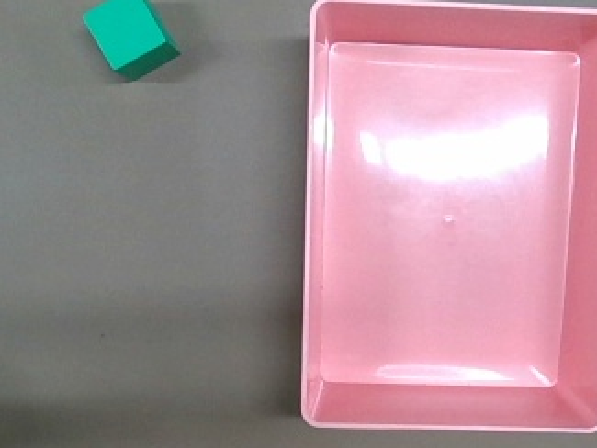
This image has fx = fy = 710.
**Pixel (21,138) — depth?**
651 mm

**In this picture, how far from the camera is pixel (410,298)?**
631 mm

**Estimate depth: pixel (304,155).**
633 mm

**Give me the range from the camera to pixel (212,395).**
648 mm

**I need the actual distance from pixel (399,316) to pixel (21,138), not the on-screen one.**
364 mm

**How far is pixel (28,186) from me, looking through this camera?**
652 mm

**More than 1000 mm between the camera and pixel (123,415)? Answer yes or no.**
no

